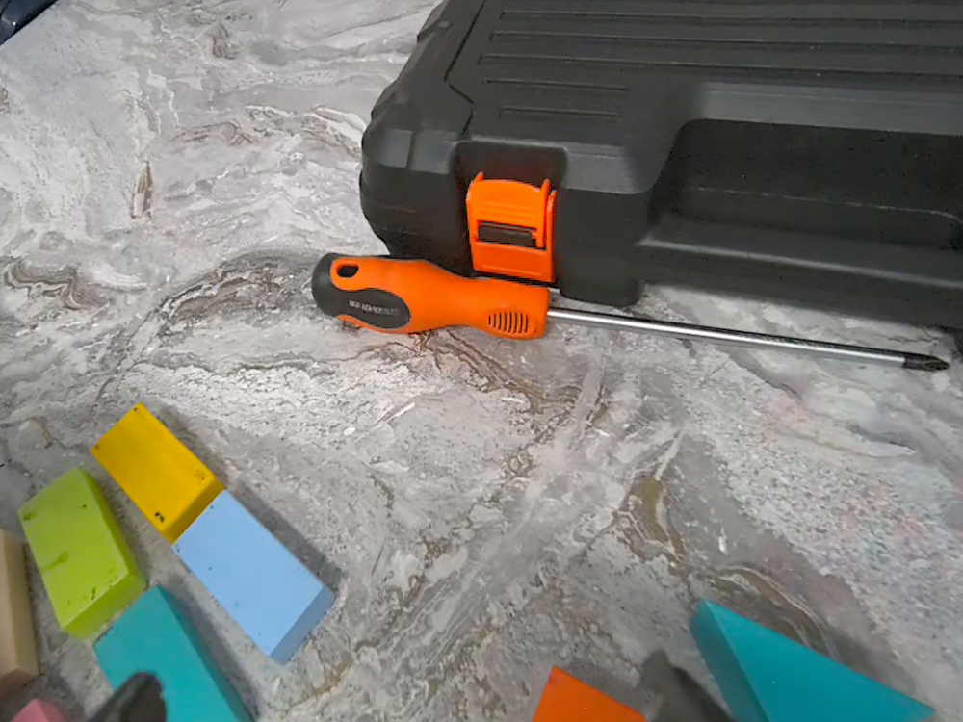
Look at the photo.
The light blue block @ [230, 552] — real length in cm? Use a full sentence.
The actual length of the light blue block @ [230, 552] is close to 6.3 cm.
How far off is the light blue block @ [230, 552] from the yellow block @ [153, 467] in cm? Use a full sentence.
The straight-line distance between the yellow block @ [153, 467] and the light blue block @ [230, 552] is 5.7 cm.
